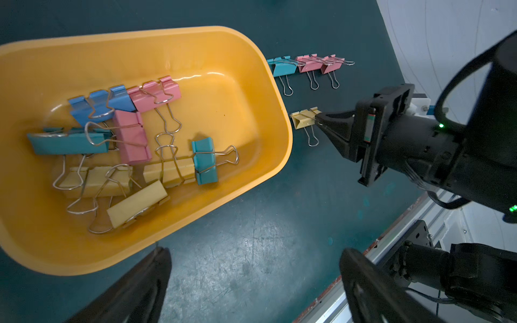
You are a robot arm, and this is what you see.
> To get the teal clip at [52, 141] more centred, should the arm rotate the camera a bit right?
No.
> For someone looking through this camera's viewfinder, is the teal clip at [52, 141] on their left or right?
Left.
